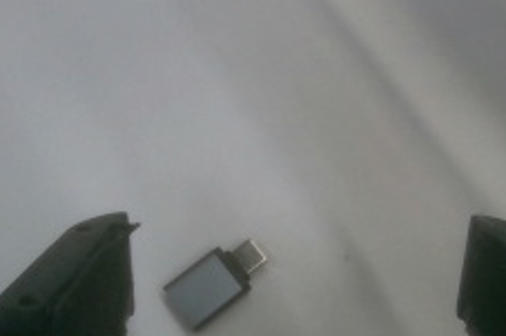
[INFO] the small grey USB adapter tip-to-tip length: 3 centimetres.
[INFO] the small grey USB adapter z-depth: 13 centimetres.
